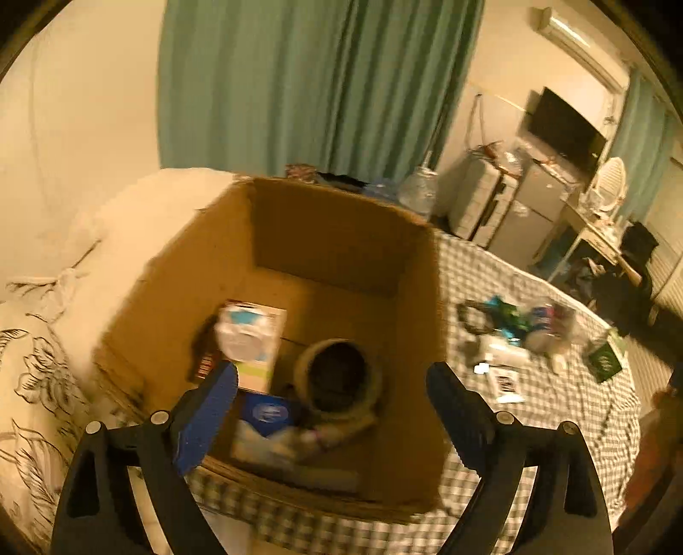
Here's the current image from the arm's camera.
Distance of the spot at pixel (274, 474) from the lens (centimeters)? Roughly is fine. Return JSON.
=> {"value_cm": 19}
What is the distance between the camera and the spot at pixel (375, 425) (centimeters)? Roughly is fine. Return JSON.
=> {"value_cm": 24}
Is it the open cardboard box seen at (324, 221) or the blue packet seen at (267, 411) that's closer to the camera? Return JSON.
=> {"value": "blue packet"}
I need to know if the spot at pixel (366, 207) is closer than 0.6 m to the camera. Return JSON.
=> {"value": true}
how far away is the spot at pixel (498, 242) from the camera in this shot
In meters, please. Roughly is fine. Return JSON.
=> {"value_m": 1.54}
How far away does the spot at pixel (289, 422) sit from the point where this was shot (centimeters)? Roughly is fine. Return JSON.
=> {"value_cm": 22}
